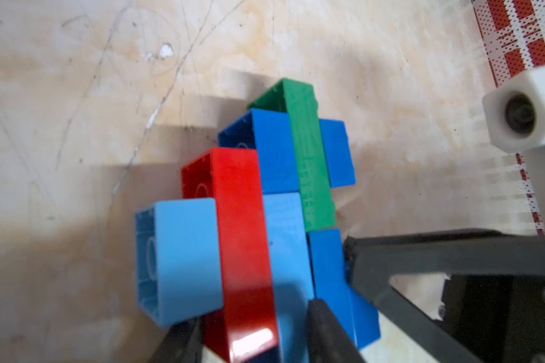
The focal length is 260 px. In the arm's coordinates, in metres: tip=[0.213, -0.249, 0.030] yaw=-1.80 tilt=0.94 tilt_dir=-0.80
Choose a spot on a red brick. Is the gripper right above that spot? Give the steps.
Red brick: pixel (241, 226)
Spot straight below the gripper: (254, 314)
Offset right in the image: about -0.014 m
Offset up in the image: about 0.028 m
Image right, in the arm's axes = (cos(yaw), sin(yaw)) = (cos(-1.80), sin(-1.80)) = (-0.227, -0.974)
Image up, in the arm's axes = (-sin(yaw), cos(yaw)) = (0.974, -0.227)
Move = offset right * image right + offset up * image up = -0.014 * (-0.227, -0.974) + 0.028 * (0.974, -0.227) = (0.030, 0.007) m
Goal = tip + move = (0.213, -0.249) + (0.030, 0.007) = (0.243, -0.242) m
Length of the move = sqrt(0.030^2 + 0.007^2) = 0.031 m
Lined up (within 0.02 m)? 0.031 >= 0.02, so no
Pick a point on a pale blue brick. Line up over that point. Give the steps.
Pale blue brick: pixel (285, 241)
Spot straight below the gripper: (254, 314)
Offset right in the image: about 0.006 m
Offset up in the image: about 0.023 m
Image right, in the arm's axes = (cos(yaw), sin(yaw)) = (cos(-1.80), sin(-1.80)) = (-0.227, -0.974)
Image up, in the arm's axes = (-sin(yaw), cos(yaw)) = (0.974, -0.227)
Move = offset right * image right + offset up * image up = 0.006 * (-0.227, -0.974) + 0.023 * (0.974, -0.227) = (0.021, -0.011) m
Goal = tip + move = (0.213, -0.249) + (0.021, -0.011) = (0.234, -0.260) m
Length of the move = sqrt(0.021^2 + (-0.011)^2) = 0.024 m
Lined up already (within 0.02 m)? 0.024 >= 0.02, so no
